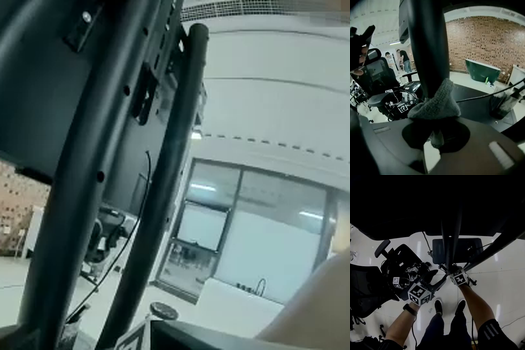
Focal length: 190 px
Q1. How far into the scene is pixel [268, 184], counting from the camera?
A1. 3.84 m

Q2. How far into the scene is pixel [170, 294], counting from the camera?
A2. 3.35 m

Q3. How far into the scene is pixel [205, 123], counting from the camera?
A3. 3.64 m

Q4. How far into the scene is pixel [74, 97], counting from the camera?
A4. 0.24 m

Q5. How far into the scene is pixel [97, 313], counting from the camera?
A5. 1.55 m

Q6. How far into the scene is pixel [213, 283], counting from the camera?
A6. 3.12 m

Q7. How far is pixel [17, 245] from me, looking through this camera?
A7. 2.00 m

